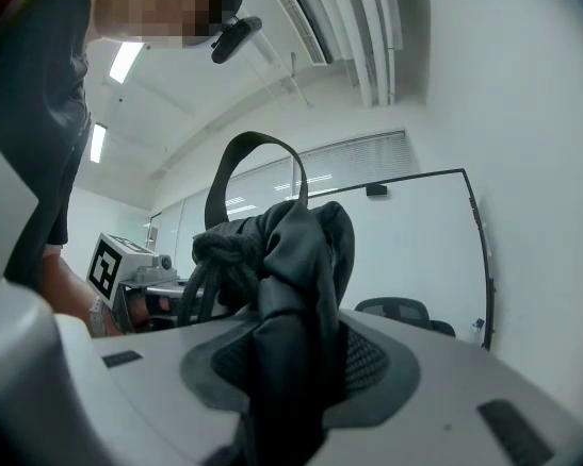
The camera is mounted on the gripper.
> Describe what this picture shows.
A dark fabric bag with a loop handle stands on a light-coloured table in a white room, with a person in a dark shirt at the left holding a device with a black-and-white marker cube, and a whiteboard and chair in the background.
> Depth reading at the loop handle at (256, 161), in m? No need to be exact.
1.8 metres.
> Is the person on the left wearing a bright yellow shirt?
No, it's dark.
